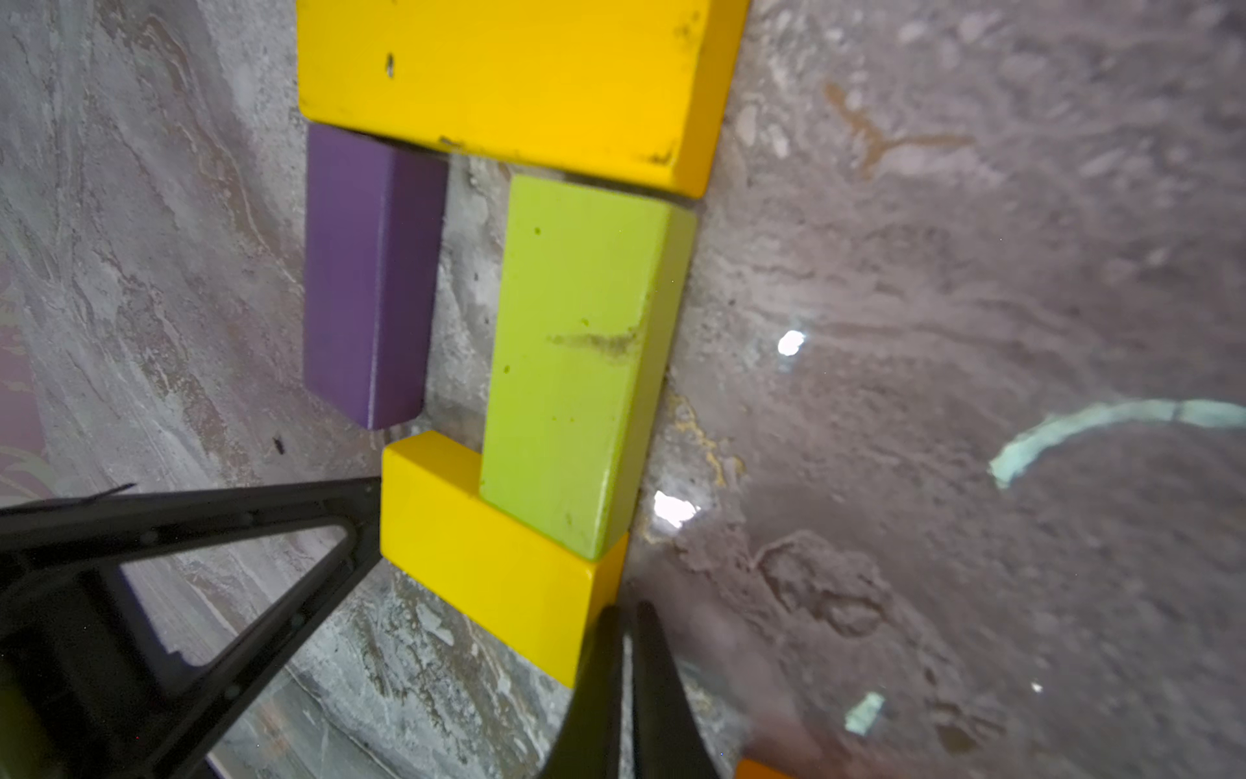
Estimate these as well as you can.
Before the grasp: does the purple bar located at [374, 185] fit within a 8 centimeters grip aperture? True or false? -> true
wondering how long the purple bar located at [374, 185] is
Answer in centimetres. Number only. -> 5.9
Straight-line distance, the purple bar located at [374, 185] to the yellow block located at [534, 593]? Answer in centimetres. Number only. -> 8.4
